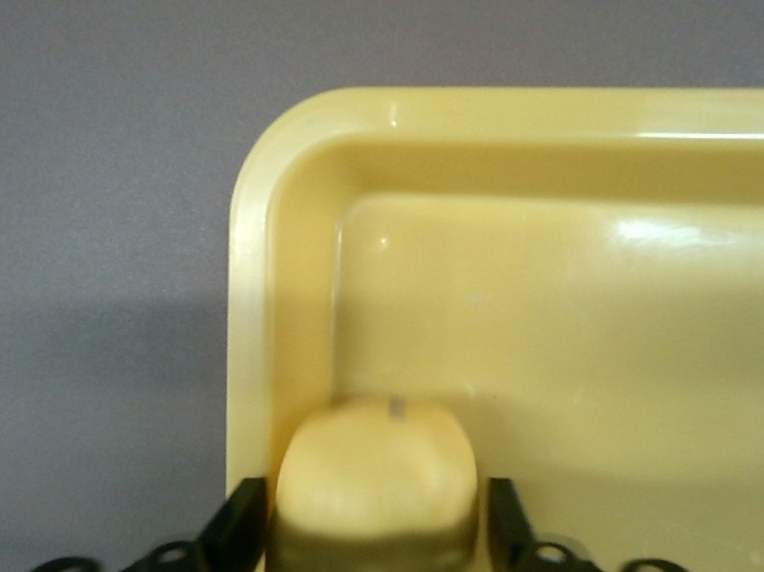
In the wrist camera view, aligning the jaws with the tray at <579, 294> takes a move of 0.07 m right and 0.07 m up.
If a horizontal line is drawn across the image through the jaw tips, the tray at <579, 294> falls above it.
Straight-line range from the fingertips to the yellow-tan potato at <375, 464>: 0.03 m.
